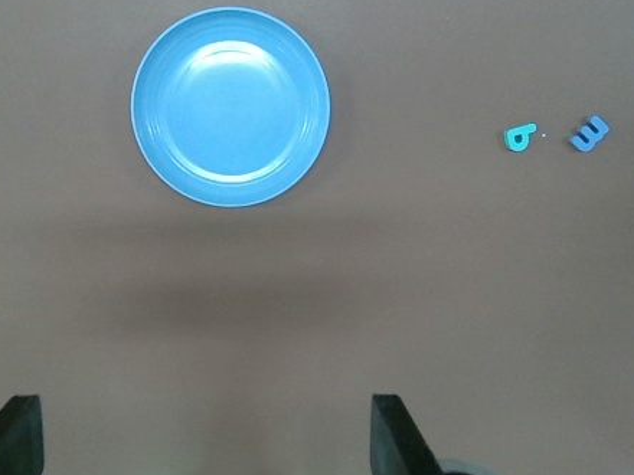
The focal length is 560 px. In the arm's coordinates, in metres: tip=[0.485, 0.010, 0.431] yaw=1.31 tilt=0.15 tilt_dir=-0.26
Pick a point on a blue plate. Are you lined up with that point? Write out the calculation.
Blue plate: at (231, 89)
Where the gripper would land: (233, 158)
Gap right in the image ≈ 0.000 m
Gap up in the image ≈ 0.070 m
Image right, in the arm's axes = (cos(yaw), sin(yaw)) = (cos(1.31), sin(1.31)) = (0.258, 0.966)
Image up, in the arm's axes = (-sin(yaw), cos(yaw)) = (-0.966, 0.258)
Move = gap right * image right + gap up * image up = 0.000 * (0.258, 0.966) + 0.070 * (-0.966, 0.258) = (-0.068, 0.018) m
Goal = tip + move = (0.485, 0.010) + (-0.068, 0.018) = (0.417, 0.028) m
Length of the move = sqrt((-0.068)^2 + 0.018^2) = 0.070 m
Lined up (within 0.02 m)? 0.070 >= 0.02, so no
